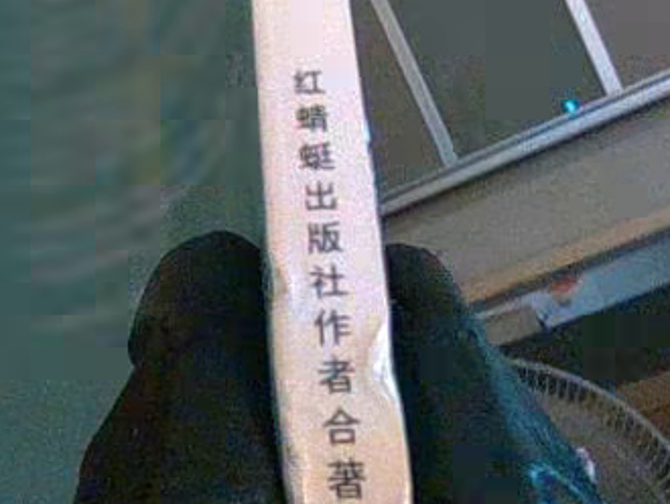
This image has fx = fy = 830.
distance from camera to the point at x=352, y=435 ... 63 millimetres
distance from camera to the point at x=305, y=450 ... 62 millimetres
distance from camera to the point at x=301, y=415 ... 63 millimetres
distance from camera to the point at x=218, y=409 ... 64 millimetres
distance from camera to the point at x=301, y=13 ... 74 millimetres
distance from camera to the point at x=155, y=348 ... 71 millimetres
